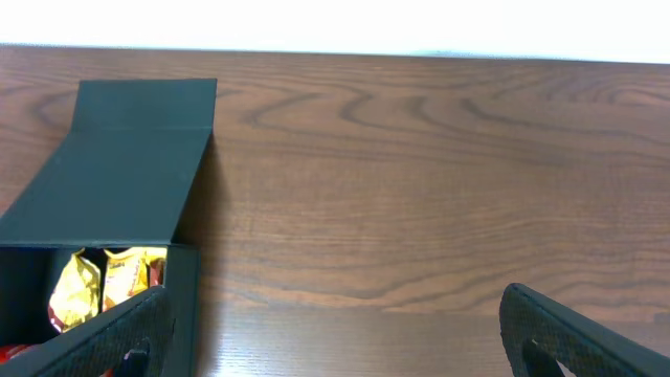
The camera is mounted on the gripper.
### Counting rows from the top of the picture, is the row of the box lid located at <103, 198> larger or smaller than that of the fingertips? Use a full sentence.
The row number is smaller for the box lid located at <103, 198>.

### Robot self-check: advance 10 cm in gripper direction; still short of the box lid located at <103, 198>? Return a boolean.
True

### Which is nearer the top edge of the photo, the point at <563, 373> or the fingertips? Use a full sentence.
The fingertips are nearer the top of the photo than the point at <563, 373>.

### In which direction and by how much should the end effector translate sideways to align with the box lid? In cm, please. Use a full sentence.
The left/right gap between the gripper fingers and the box lid measures 26.4 cm left.

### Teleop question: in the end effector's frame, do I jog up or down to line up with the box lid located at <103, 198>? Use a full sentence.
To aim directly at the box lid located at <103, 198>, the end effector must shift, in its own frame, down.

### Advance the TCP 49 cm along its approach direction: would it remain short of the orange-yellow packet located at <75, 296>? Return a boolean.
False

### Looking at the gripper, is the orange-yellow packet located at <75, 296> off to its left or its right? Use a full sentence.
With the gripper as reference, the orange-yellow packet located at <75, 296> sits to the left.

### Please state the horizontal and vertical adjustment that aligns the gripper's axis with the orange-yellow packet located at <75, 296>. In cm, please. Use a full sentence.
Aligning the claw with the orange-yellow packet located at <75, 296> in the tool frame takes 29.4 cm left and 20.3 cm down.

